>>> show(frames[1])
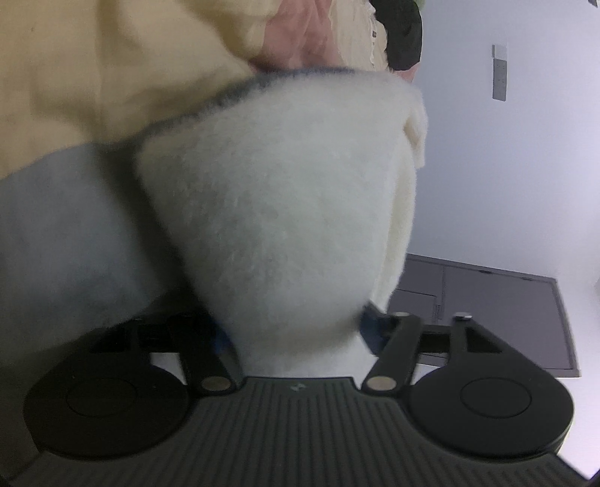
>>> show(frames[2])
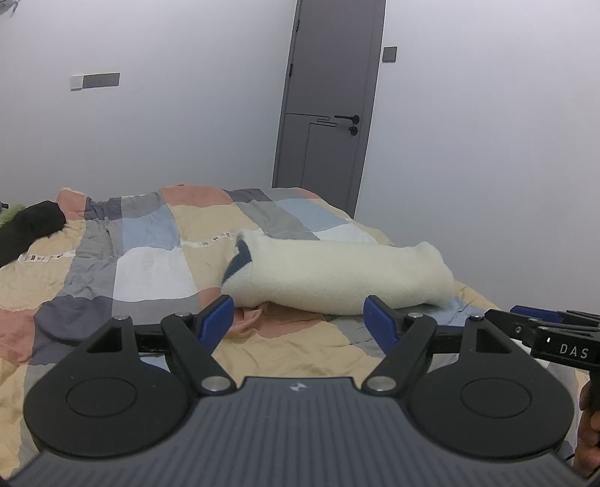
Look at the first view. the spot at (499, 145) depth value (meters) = 1.41
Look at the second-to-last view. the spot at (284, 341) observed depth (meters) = 0.10
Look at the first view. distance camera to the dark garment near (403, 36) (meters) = 0.45
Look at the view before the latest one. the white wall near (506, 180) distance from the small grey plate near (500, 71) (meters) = 0.73
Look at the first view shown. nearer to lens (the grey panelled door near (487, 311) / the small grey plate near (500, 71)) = small grey plate
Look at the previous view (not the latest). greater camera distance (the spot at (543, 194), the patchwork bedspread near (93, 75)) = spot at (543, 194)
